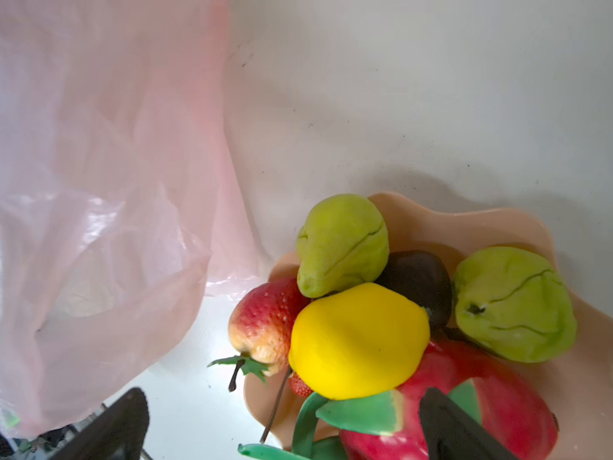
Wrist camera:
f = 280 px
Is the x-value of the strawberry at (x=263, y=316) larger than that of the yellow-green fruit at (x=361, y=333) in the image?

No

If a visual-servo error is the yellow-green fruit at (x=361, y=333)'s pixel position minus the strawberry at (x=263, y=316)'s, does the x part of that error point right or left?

Right

